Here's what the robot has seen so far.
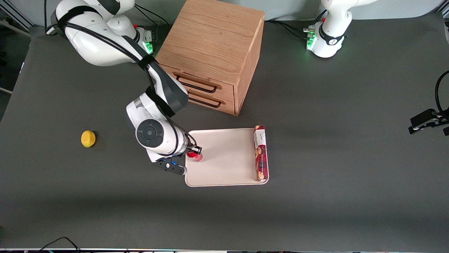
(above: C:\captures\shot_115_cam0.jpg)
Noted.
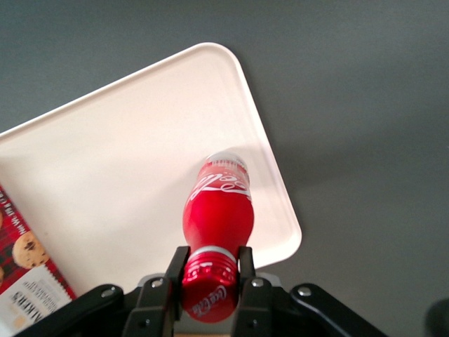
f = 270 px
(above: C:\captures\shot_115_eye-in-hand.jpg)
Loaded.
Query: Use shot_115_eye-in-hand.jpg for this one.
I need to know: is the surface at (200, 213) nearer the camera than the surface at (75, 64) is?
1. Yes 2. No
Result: 1.
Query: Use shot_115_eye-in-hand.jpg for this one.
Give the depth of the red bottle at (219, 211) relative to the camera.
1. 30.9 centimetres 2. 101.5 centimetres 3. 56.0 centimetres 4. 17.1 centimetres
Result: 4.
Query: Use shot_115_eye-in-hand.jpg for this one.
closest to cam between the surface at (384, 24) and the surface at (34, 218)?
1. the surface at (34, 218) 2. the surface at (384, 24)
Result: 2.
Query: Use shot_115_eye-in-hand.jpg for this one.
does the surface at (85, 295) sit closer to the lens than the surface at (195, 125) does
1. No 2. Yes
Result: 2.
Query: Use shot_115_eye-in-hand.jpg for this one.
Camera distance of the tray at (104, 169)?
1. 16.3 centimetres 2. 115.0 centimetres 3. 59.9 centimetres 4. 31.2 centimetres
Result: 4.
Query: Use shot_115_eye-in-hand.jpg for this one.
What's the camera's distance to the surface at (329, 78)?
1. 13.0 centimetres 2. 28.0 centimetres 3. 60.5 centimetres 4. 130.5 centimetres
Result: 2.
